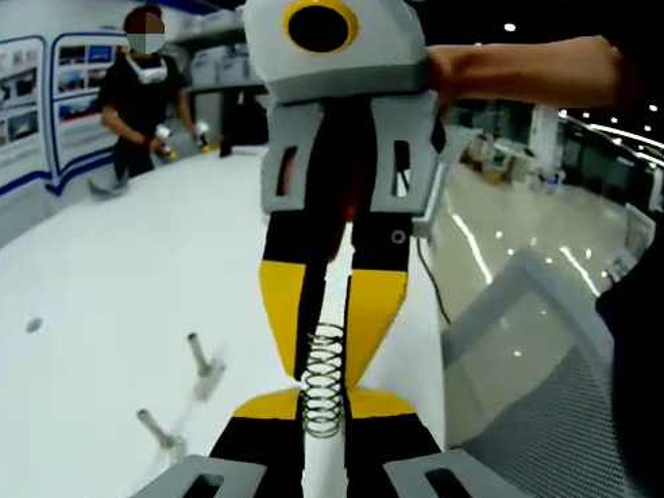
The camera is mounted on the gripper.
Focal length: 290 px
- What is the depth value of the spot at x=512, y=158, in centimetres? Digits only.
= 460.5
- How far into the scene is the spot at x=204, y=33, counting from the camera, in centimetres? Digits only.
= 180.0
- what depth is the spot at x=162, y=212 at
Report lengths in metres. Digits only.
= 0.675
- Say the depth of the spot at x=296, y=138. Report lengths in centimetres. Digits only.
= 12.5
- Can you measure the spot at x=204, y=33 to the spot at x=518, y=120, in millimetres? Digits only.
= 5920
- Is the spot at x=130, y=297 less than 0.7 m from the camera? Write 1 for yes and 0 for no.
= 1
